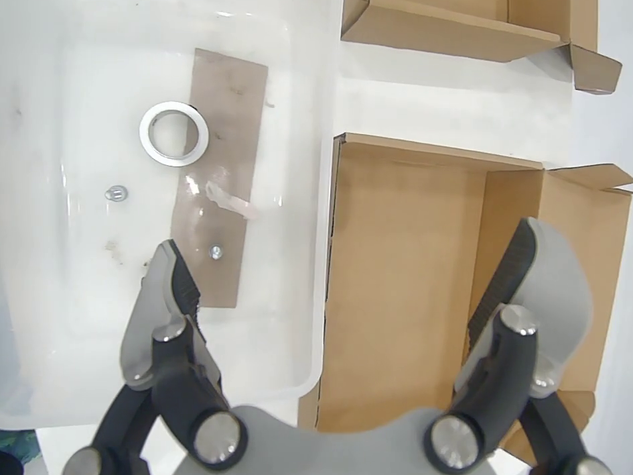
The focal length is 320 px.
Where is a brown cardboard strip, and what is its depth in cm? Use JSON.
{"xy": [221, 178], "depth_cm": 27.2}
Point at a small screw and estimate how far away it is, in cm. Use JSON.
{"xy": [216, 251], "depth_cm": 27.8}
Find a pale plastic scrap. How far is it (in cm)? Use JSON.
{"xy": [232, 203], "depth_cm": 27.8}
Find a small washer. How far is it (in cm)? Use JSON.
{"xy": [116, 195], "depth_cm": 24.4}
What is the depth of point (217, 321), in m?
0.285
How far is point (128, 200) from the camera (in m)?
0.250
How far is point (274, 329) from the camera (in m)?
0.303
